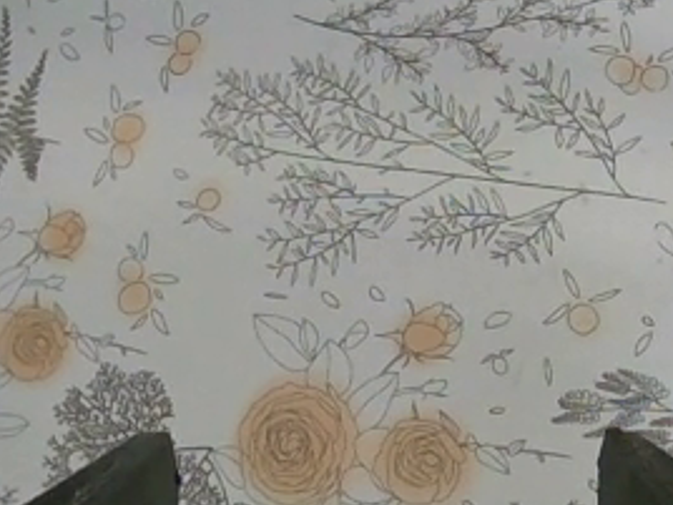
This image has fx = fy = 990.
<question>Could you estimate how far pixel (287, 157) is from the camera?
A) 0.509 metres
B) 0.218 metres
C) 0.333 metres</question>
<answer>C</answer>
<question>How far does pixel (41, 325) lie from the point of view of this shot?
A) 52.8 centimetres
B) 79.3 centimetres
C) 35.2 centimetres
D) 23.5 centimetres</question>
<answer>C</answer>
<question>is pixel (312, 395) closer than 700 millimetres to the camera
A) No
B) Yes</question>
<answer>B</answer>
